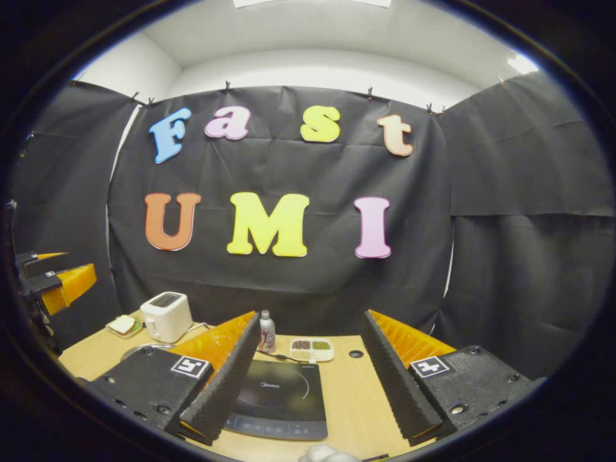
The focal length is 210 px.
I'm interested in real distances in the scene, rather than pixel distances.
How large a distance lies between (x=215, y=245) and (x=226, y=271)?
0.143 meters

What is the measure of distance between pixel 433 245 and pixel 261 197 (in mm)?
827

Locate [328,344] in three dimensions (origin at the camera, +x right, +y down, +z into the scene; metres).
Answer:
(0.080, 0.496, 0.688)

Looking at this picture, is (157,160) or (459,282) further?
(157,160)

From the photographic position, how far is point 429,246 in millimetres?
841

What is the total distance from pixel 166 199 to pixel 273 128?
67.5 centimetres

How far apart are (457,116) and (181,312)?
1.660 m

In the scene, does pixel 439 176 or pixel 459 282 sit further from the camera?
pixel 439 176

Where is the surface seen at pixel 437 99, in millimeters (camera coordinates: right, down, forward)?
(845, -982, 873)

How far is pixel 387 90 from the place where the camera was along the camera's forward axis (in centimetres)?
92.5

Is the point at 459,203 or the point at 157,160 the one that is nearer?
the point at 459,203

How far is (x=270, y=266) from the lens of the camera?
0.881 m

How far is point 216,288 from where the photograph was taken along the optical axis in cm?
86.2

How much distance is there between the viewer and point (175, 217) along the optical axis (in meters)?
0.861

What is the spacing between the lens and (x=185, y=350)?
76mm

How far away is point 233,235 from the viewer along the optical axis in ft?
2.893

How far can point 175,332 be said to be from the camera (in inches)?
22.93

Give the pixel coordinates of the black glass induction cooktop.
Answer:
(280, 398)
